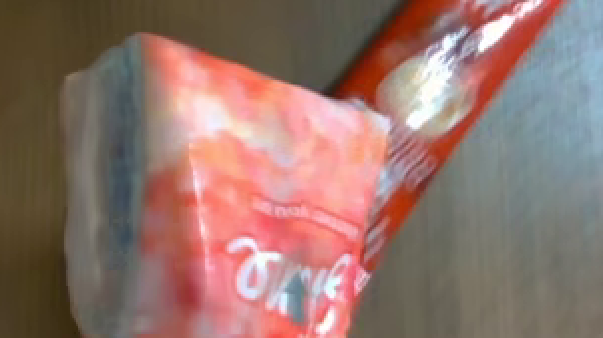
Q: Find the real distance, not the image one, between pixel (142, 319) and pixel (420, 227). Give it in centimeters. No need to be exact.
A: 9
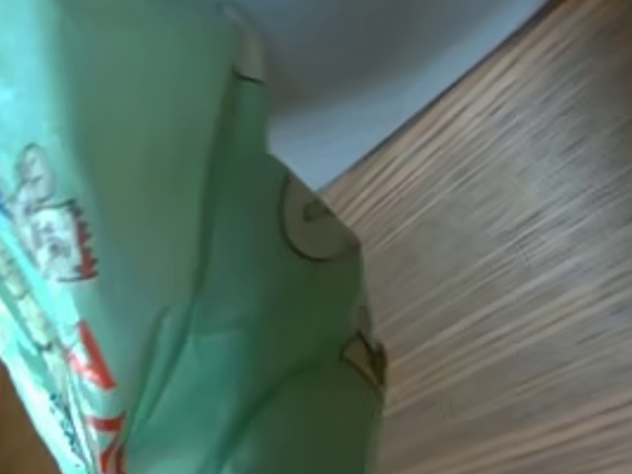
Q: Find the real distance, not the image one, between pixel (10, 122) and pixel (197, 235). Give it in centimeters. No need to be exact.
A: 2
